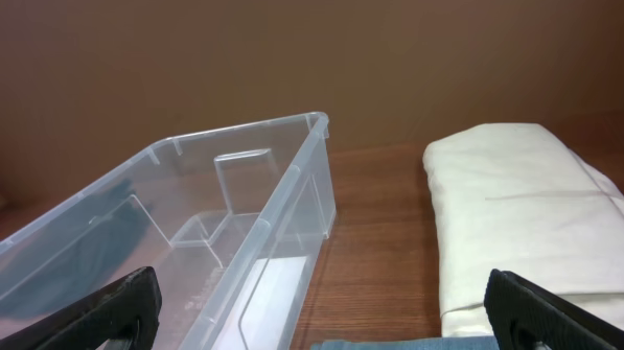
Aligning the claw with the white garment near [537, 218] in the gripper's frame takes 7.3 inches to the right and 4.1 inches down.
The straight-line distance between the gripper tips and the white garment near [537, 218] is 11.2 inches.
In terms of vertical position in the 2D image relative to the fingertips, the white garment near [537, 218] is further up.
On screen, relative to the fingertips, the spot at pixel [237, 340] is lower.
